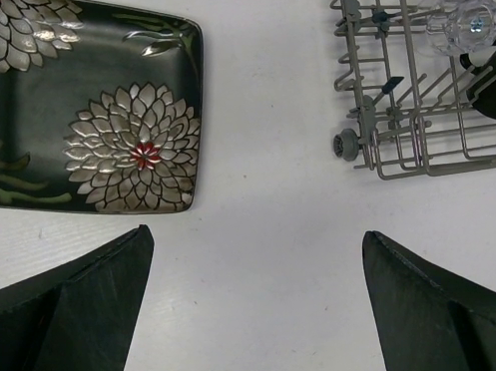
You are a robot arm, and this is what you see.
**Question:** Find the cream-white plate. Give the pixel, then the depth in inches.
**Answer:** not found

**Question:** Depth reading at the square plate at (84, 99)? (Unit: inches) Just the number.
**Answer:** 14.5

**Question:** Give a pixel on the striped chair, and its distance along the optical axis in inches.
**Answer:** striped chair not found

